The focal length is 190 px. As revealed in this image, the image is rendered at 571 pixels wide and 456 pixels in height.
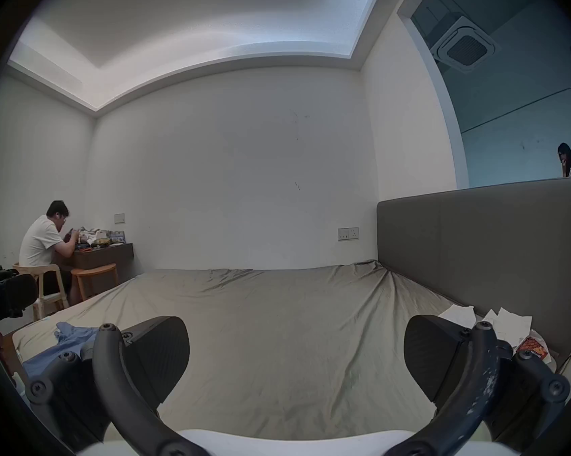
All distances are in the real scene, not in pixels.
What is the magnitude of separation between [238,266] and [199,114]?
139.2 centimetres

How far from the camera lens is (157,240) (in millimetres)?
1489

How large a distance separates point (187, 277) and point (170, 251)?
0.38m

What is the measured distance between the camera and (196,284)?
115.6cm

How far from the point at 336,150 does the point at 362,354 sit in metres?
1.42

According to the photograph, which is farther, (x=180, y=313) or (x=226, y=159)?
(x=226, y=159)

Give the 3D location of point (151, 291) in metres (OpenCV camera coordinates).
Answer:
(-0.848, 0.399, 0.983)

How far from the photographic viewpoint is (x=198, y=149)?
4.736 feet

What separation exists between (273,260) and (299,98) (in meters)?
1.41

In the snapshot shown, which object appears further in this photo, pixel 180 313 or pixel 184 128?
pixel 184 128

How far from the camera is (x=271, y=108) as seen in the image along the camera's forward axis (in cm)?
142.3

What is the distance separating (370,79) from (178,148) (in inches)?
71.48

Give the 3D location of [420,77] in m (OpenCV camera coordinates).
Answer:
(0.753, -0.860, 0.668)

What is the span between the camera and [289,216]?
1472mm

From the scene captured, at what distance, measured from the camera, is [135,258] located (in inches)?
59.14

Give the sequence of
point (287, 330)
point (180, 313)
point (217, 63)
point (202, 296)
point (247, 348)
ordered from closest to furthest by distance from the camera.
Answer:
point (247, 348) < point (287, 330) < point (180, 313) < point (202, 296) < point (217, 63)

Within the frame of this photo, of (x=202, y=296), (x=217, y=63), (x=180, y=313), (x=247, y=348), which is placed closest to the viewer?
(x=247, y=348)

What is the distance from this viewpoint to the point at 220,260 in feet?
4.90

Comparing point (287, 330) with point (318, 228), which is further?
point (318, 228)

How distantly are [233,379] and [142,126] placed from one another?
2.21 meters

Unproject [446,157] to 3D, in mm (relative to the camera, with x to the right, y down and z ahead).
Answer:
(780, -346, 670)

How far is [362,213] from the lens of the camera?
4.810ft

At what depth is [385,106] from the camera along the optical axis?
1.13 m
